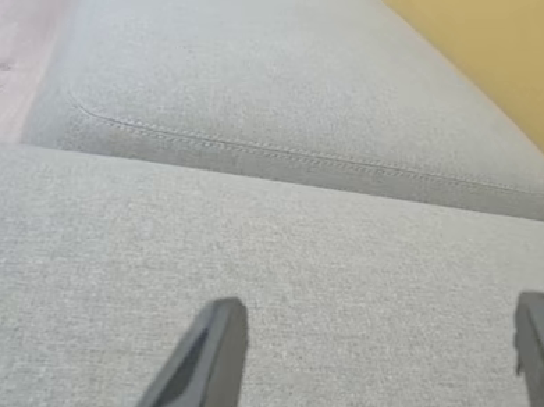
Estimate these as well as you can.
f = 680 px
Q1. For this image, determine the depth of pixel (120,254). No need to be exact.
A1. It's roughly 0.34 m from the lens.

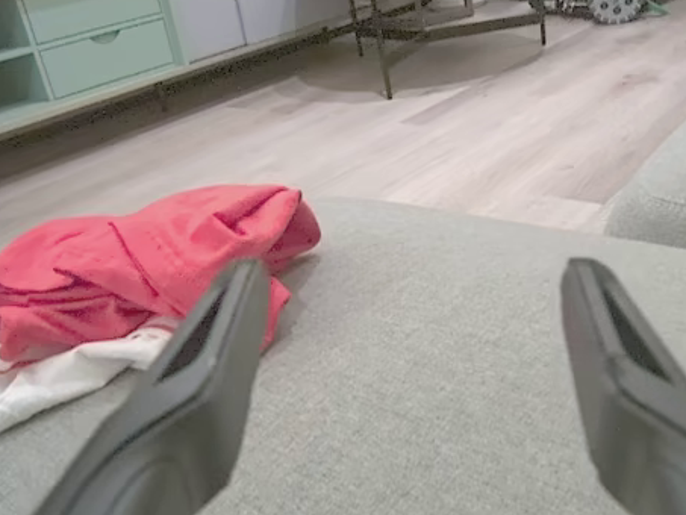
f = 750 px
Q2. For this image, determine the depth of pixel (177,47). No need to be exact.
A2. It's roughly 2.33 m from the lens.

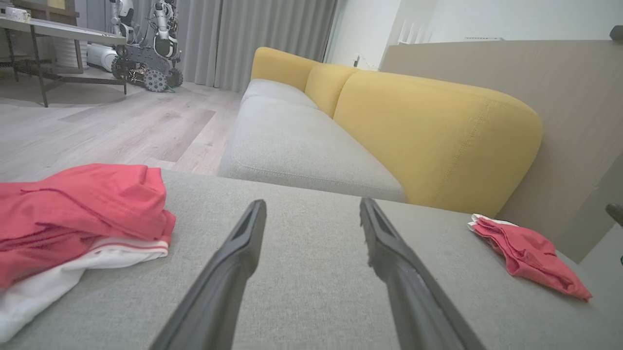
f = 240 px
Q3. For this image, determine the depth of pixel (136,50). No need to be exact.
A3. It's roughly 2.29 m from the lens.

